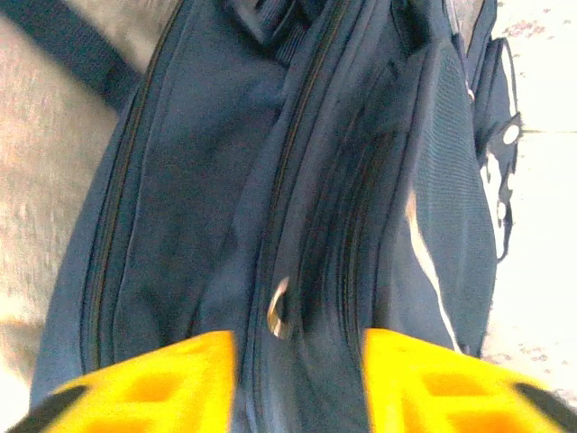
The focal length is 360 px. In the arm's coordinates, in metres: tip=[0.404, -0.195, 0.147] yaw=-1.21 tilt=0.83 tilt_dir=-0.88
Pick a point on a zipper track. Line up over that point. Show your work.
Zipper track: at (111, 209)
Spot straight below the gripper: (119, 251)
Error right in the image ≈ -0.021 m
Error up in the image ≈ 0.032 m
Image right, in the arm's axes = (cos(yaw), sin(yaw)) = (cos(-1.21), sin(-1.21)) = (0.353, -0.936)
Image up, in the arm's axes = (-sin(yaw), cos(yaw)) = (0.936, 0.353)
Move = error right × image right + error up × image up = -0.021 × (0.353, -0.936) + 0.032 × (0.936, 0.353) = (0.023, 0.031) m
Target = tip + move = (0.404, -0.195) + (0.023, 0.031) = (0.427, -0.164) m
Distance to move = √(0.023² + 0.031²) = 0.039 m
Already lined up (within 0.02 m)? 0.039 ≥ 0.02, so no
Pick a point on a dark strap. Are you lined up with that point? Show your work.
Dark strap: at (49, 22)
Spot straight below the gripper: (119, 251)
Error right in the image ≈ -0.018 m
Error up in the image ≈ 0.103 m
Image right, in the arm's axes = (cos(yaw), sin(yaw)) = (cos(-1.21), sin(-1.21)) = (0.353, -0.936)
Image up, in the arm's axes = (-sin(yaw), cos(yaw)) = (0.936, 0.353)
Move = error right × image right + error up × image up = -0.018 × (0.353, -0.936) + 0.103 × (0.936, 0.353) = (0.090, 0.053) m
Target = tip + move = (0.404, -0.195) + (0.090, 0.053) = (0.494, -0.142) m
Distance to move = √(0.090² + 0.053²) = 0.104 m
Lined up (within 0.02 m)? 0.104 ≥ 0.02, so no
